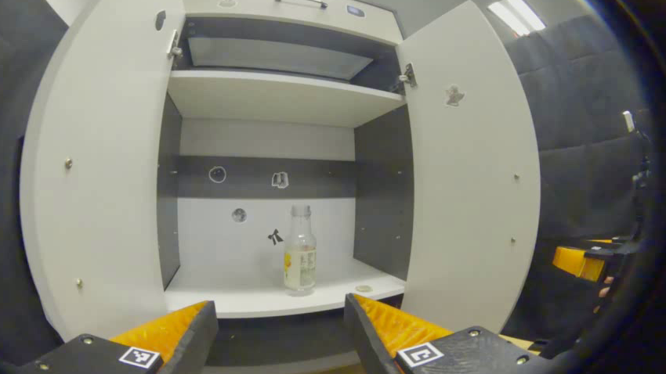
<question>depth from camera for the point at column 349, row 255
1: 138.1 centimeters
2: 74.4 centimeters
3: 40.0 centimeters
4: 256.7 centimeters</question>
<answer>2</answer>
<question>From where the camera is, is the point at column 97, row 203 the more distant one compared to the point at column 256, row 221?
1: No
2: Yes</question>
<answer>1</answer>
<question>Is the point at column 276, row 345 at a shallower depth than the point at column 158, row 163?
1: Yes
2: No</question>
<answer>2</answer>
